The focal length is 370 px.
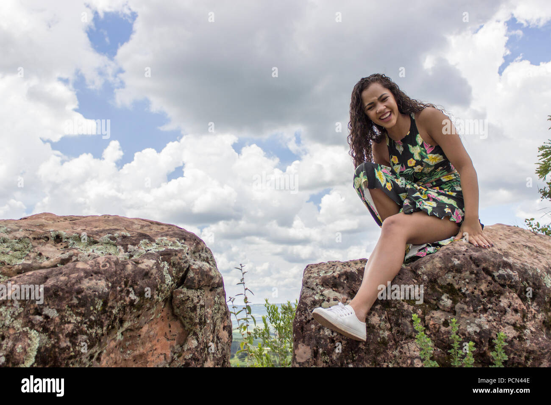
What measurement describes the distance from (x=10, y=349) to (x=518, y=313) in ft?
11.9

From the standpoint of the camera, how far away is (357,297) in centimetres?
304

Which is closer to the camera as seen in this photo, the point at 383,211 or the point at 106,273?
the point at 106,273

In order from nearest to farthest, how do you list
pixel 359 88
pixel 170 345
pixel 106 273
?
pixel 106 273, pixel 170 345, pixel 359 88

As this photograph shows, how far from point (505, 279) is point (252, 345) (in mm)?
2798

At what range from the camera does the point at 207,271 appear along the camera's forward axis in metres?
3.37

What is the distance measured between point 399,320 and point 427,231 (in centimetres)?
89

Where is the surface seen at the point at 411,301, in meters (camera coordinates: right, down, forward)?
(1.16, 0.85, 3.15)

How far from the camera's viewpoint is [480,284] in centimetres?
306

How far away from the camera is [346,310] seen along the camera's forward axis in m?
2.88

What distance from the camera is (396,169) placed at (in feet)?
13.5

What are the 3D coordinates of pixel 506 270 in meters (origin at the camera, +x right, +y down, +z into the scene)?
(1.94, 0.57, 3.10)

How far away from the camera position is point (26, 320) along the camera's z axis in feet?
7.62

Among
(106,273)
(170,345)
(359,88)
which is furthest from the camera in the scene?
(359,88)

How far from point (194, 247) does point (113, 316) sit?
1.04m

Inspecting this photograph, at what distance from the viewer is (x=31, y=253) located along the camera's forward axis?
286 cm

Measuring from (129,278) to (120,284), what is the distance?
0.09m

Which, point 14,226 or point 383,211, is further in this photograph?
point 383,211

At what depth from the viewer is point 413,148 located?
399 centimetres

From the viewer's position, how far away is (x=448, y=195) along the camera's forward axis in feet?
12.3

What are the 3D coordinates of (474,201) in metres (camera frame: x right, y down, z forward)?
(1.92, -0.01, 3.57)

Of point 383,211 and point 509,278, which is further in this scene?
point 383,211
